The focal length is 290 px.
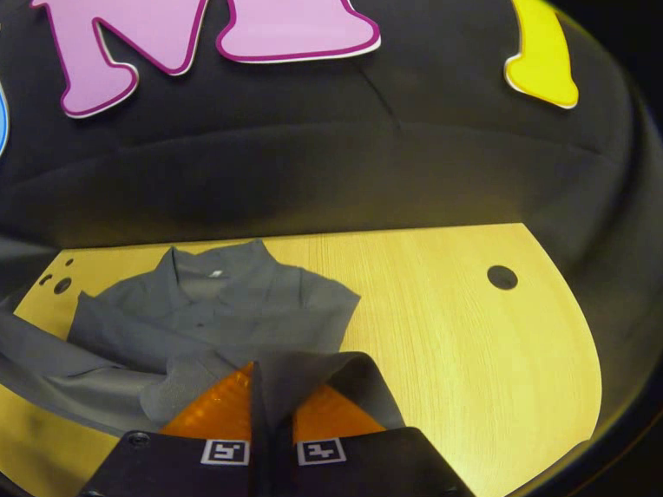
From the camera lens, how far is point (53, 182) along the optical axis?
0.862 feet

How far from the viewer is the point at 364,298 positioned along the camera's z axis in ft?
1.25

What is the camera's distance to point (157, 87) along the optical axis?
7.85 inches

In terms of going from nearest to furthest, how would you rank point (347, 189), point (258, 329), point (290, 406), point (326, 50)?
1. point (290, 406)
2. point (326, 50)
3. point (258, 329)
4. point (347, 189)

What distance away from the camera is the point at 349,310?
341mm

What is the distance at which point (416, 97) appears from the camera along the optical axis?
260mm

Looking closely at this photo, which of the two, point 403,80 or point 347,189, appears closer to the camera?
point 403,80

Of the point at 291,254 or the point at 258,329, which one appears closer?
the point at 258,329

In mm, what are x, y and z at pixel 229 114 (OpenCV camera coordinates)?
(-101, -166, 252)

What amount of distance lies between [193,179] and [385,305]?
1.067 ft

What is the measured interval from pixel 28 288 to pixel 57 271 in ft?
0.40

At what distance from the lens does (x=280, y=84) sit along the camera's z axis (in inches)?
9.14

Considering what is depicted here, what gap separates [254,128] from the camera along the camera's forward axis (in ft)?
0.91

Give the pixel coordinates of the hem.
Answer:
(71, 361)

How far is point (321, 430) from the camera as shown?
8.0 centimetres

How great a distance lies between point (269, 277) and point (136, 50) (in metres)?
0.38

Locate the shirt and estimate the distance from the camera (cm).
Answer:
[219, 309], 35.6 cm

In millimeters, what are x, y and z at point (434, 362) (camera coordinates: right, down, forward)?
(132, 151, 294)

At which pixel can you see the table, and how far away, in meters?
[471, 343], 0.308 meters

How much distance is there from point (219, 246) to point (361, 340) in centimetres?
30.5
